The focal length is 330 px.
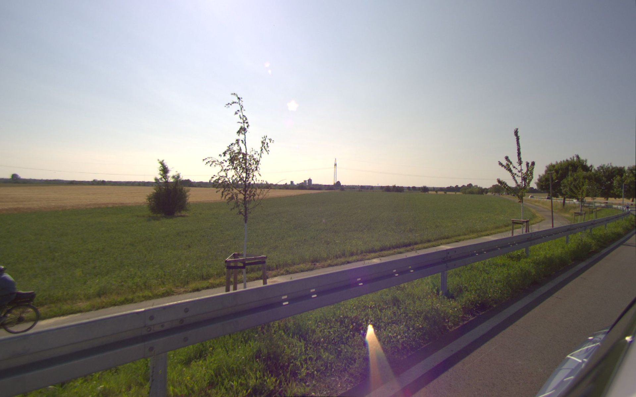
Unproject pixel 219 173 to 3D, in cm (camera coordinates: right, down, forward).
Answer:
(-176, -39, 614)

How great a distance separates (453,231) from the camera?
28105 millimetres

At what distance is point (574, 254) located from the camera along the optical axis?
8236mm

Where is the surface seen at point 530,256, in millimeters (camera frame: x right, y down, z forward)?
(4878, 1335, 7415)

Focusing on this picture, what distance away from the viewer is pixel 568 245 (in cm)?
938

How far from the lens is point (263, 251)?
59.7 feet

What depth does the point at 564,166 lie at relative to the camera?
6209cm

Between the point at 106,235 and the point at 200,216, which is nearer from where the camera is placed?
the point at 106,235

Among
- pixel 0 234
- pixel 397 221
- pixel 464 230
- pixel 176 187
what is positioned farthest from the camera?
pixel 176 187

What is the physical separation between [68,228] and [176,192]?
563 inches

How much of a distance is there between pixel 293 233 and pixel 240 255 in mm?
9047

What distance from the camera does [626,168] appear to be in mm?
78725

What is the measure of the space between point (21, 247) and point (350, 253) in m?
18.1

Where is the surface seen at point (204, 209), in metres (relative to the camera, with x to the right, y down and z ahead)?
(-15.88, 2.12, 47.89)

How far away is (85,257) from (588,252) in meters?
19.8

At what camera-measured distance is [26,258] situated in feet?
50.0

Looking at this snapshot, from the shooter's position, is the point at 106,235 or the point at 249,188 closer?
the point at 249,188

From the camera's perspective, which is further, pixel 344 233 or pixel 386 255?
pixel 344 233

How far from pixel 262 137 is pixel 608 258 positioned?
930cm

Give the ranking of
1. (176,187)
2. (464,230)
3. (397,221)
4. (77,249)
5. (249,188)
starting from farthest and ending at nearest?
1. (176,187)
2. (397,221)
3. (464,230)
4. (77,249)
5. (249,188)

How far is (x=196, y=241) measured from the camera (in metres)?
21.9

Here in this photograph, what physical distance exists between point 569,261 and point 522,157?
9226mm

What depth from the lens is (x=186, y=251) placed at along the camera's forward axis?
1798 centimetres
